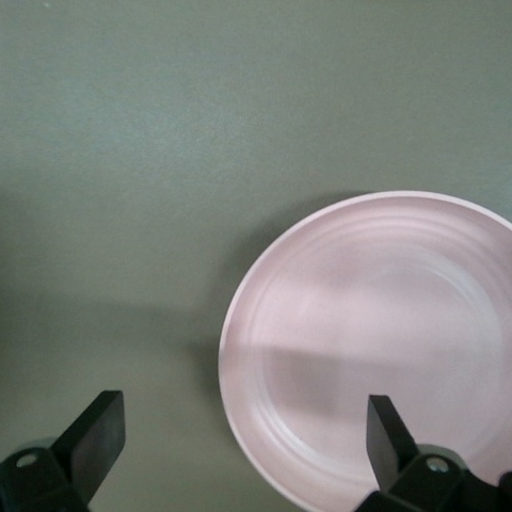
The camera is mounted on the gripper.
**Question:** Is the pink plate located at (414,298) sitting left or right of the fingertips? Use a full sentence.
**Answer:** To line up with the pink plate, the gripper must shift right.

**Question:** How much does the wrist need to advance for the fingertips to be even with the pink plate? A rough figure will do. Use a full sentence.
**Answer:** The forward distance from the fingertips along the gripper's pointing direction to the pink plate is 85 mm.

